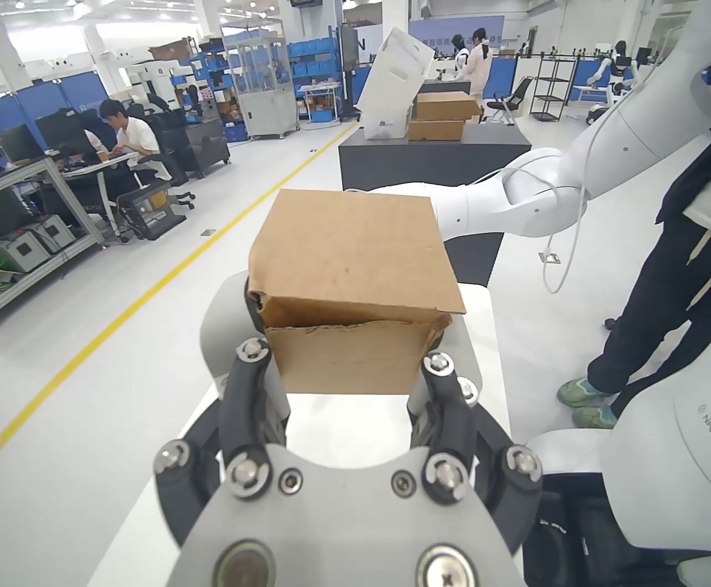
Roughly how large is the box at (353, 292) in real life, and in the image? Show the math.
Physical span ≈ 7.6 cm
Endpoints: (248, 290), (460, 295)
Apparent span = √((460 - 248)² + (295 - 290)²) = 212 px
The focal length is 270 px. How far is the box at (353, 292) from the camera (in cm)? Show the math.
Depth = focal length · physical span / apparent span = 270 · 7.6 / 212 = 9.7 cm
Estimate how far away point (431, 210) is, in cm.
13.4
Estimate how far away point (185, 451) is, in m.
0.07
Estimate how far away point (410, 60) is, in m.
1.03
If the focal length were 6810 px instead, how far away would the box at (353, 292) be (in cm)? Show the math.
Depth = focal length · physical span / apparent span = 6810 · 7.6 / 212 = 244.1 cm
